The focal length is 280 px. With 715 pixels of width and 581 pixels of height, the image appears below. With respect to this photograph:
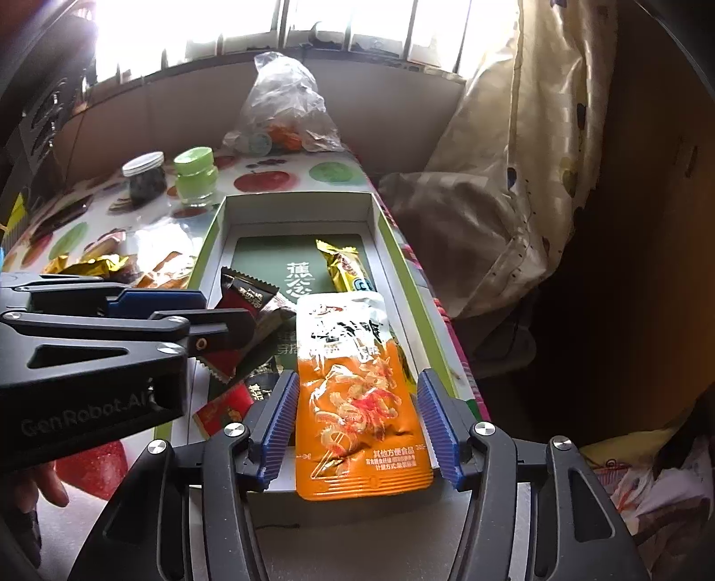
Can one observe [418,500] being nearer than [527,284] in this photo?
Yes

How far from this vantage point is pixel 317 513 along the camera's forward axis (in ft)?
0.348

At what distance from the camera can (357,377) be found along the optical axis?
0.120 m

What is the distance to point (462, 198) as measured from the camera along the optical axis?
19.34 inches

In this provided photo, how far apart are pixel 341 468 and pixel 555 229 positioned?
1.780 ft

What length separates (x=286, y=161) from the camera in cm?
41.0

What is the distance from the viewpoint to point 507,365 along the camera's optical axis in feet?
1.938

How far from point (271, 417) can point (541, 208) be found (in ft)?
1.763

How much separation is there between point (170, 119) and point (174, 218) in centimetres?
39.6

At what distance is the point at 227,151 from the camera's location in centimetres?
43.1

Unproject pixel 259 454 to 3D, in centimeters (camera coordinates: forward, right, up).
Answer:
(6.9, -2.9, -4.5)

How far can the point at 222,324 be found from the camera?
107 mm

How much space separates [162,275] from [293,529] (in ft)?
0.709

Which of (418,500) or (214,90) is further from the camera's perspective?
(214,90)

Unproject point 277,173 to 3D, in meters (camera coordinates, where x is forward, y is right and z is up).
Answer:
(0.370, -0.119, 0.197)

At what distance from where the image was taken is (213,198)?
305mm

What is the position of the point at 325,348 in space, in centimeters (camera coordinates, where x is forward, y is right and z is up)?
(13.6, -1.6, -2.2)

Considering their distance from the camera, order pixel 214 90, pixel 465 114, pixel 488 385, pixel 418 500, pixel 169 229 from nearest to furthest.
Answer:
pixel 418 500 < pixel 169 229 < pixel 214 90 < pixel 465 114 < pixel 488 385

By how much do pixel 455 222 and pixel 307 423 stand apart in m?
0.503

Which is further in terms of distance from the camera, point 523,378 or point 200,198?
point 523,378

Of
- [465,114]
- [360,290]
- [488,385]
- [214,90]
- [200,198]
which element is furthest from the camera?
[488,385]

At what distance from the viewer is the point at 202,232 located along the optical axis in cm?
25.0

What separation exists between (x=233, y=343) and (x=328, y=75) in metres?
0.604
